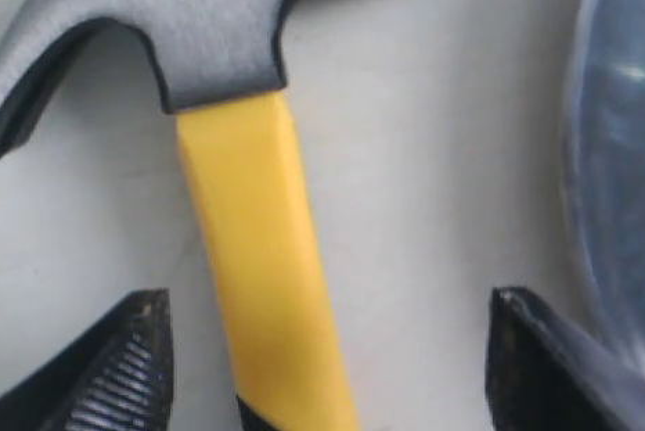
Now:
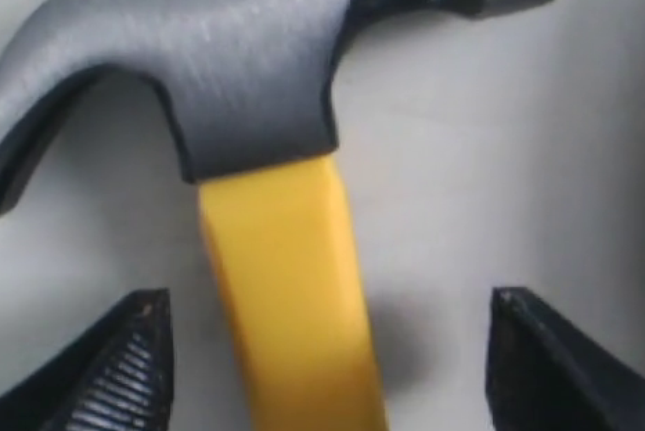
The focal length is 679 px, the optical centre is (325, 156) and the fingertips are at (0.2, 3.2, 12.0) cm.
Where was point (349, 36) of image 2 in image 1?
out of view
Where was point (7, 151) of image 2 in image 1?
[25, 86]
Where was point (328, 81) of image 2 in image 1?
[278, 31]
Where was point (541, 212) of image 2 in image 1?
[454, 148]
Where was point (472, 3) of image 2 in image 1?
out of view
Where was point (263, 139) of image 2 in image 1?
[227, 76]
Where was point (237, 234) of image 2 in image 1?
[209, 155]
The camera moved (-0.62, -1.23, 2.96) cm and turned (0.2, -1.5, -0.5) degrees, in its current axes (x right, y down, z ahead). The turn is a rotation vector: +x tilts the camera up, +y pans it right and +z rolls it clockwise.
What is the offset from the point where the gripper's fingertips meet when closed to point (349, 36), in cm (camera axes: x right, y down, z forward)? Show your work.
In image 1: out of view, so can't triangulate
Depth by eye ≈ 10.1 cm
Right of the camera = (x − centre x) × depth / focal length = (349 − 325) × 10.1 / 679 = 0.4 cm
Down from the camera = (y − centre y) × depth / focal length = (36 − 156) × 10.1 / 679 = -1.8 cm
From the fingertips = (right, down, depth) − fingertips = (0.4, -1.8, 10.1) − (0.2, 3.2, 12.0) = (0.2, -5.0, -1.9) cm
Between the fingers? no
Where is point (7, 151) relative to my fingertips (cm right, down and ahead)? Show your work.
In image 1: (25, 86)
Lens distortion: small
With the camera's turn undone = (25, 86) rotated by (-0.2, 1.5, 0.5) degrees = (47, 87)
Shift in y = 87 − 151 = -64 px
Pixels from centre = 87 − 156 = -69 px
Depth = (focal length × move down − pixels from centre × move ahead) / shift = (679 × (-1.23) − (-69) × 2.96) / (-64) = (-835.17 − (-204.24)) / (-64) = -630.93 / (-64) = 9.9 cm
Right of the camera = (x − centre x) × depth / focal length = (7 − 325) × 9.9 / 679 = -4.6 cm
Down from the camera = (y − centre y) × depth / focal length = (151 − 156) × 9.9 / 679 = -0.1 cm
From the fingertips = (right, down, depth) − fingertips = (-4.6, -0.1, 9.9) − (0.2, 3.2, 12.0) = (-4.8, -3.3, -2.1) cm
Between the fingers? no
